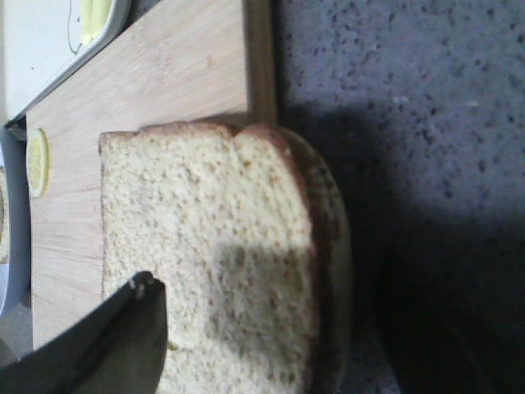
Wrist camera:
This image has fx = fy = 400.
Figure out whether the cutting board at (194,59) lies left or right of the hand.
left
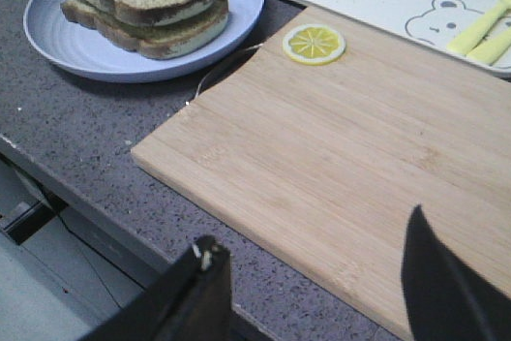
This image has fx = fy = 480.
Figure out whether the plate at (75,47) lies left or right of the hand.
left
